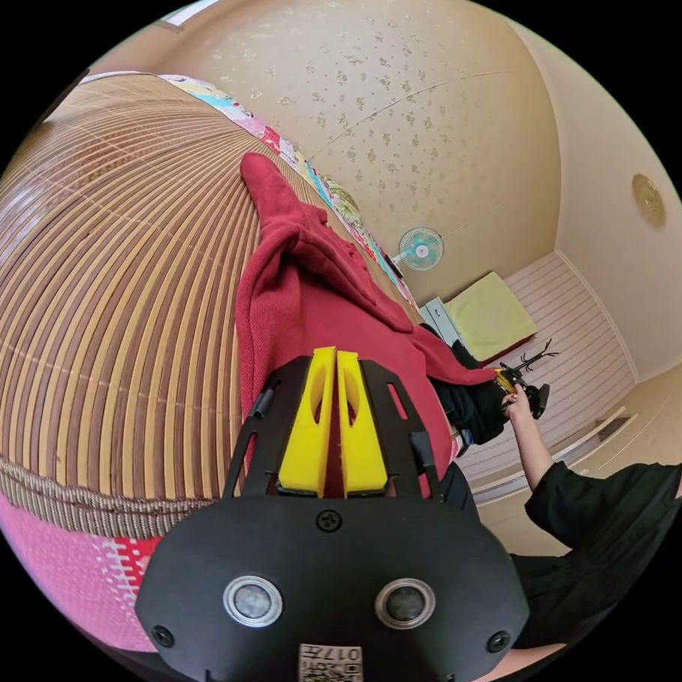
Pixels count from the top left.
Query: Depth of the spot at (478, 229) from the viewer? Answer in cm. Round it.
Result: 199
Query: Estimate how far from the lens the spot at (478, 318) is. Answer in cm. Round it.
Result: 263
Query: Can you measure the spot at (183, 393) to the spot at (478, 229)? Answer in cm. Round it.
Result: 287
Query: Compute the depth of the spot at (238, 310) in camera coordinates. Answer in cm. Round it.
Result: 15
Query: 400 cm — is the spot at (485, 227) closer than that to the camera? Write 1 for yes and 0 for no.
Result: 1
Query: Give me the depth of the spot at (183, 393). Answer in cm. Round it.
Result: 9
